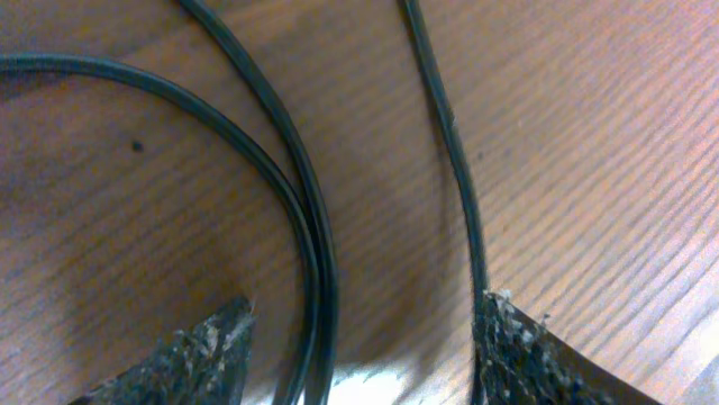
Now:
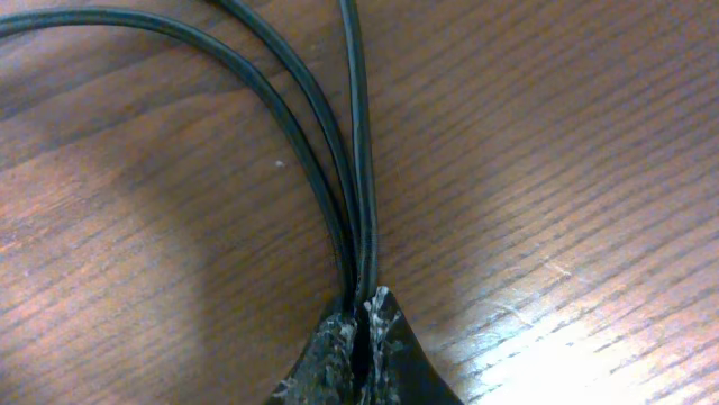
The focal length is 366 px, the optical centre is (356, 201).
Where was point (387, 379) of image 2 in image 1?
on the gripper
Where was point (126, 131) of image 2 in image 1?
out of view
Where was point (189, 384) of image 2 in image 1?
out of view
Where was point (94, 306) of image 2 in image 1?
out of view
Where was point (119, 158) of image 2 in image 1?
out of view
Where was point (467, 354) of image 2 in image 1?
out of view
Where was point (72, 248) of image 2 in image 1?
out of view
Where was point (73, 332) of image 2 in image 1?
out of view
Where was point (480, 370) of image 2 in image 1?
out of view
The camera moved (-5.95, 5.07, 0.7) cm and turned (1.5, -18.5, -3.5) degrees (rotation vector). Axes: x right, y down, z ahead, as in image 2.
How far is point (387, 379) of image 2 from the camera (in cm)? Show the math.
Match in image 1: it moves with the camera, so can't triangulate
Depth by eye ≈ 5.8 cm
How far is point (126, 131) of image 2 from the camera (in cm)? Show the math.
Match in image 1: out of view, so can't triangulate
Depth by eye ≈ 10.0 cm
